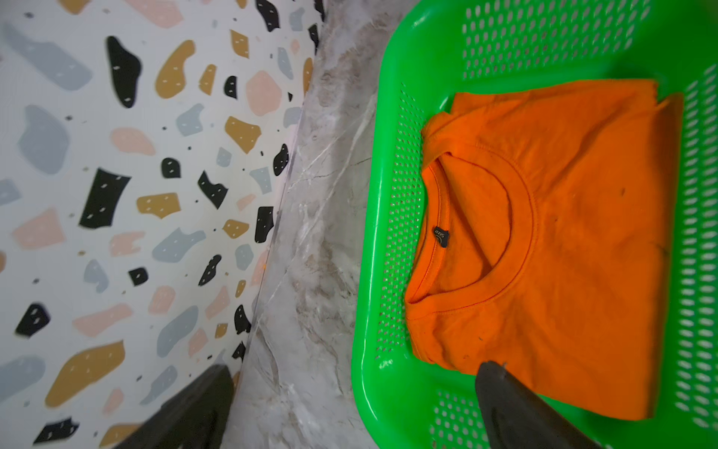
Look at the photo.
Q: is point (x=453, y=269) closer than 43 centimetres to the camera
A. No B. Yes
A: B.
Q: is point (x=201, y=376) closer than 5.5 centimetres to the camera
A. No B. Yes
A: A.
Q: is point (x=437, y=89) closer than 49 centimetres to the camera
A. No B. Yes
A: B.
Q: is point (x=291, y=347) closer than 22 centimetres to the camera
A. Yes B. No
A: B.
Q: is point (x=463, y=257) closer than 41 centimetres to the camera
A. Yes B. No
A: A.
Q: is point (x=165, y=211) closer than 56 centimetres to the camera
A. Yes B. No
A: A.
